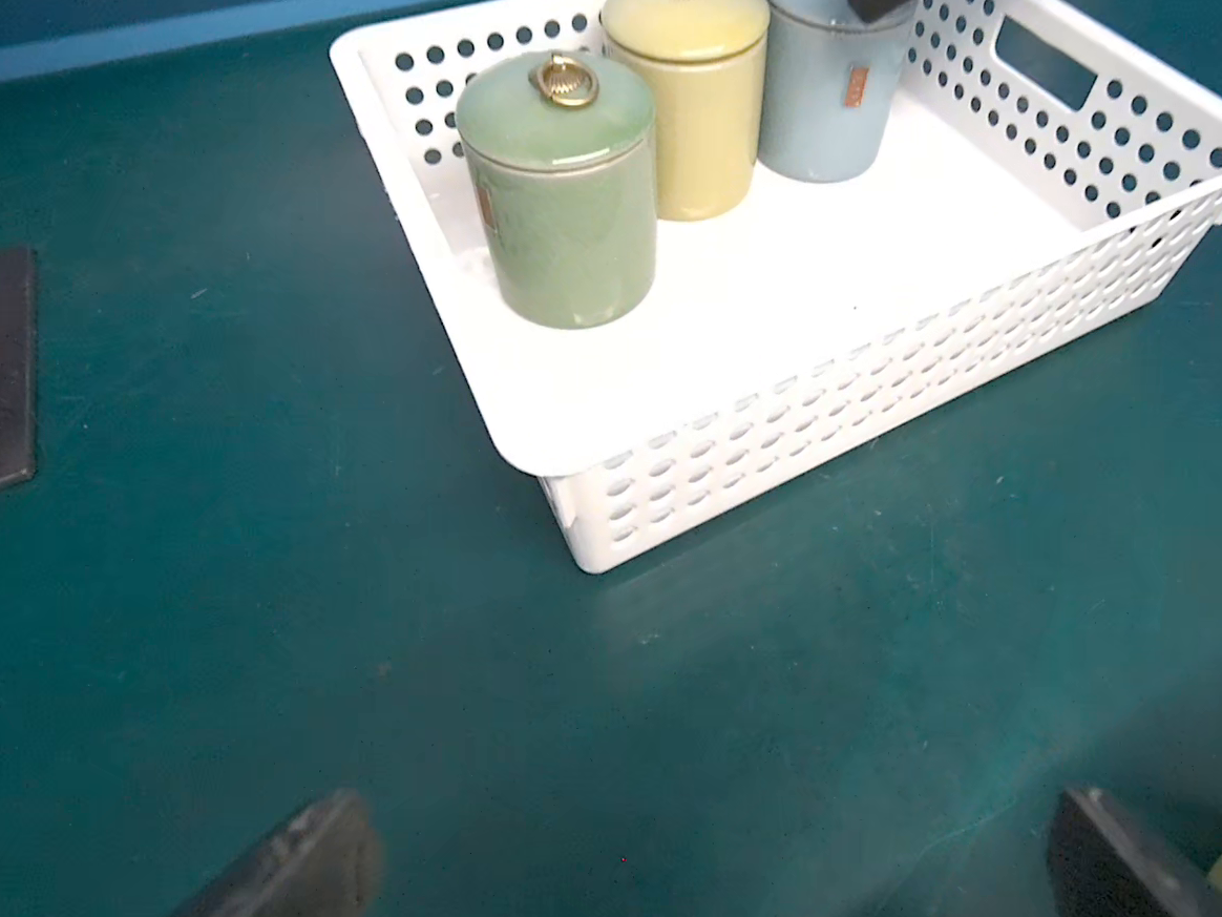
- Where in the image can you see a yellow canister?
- (683, 92)
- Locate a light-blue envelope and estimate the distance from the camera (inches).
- not visible
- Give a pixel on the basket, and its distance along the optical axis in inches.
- (866, 398), 10.1 in
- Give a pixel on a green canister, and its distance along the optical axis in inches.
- (561, 188), 10.3 in
